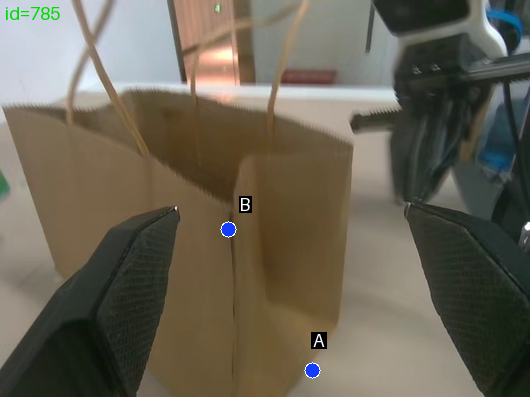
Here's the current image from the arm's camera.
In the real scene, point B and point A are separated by 14cm, point to point.
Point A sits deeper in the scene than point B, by 9cm.
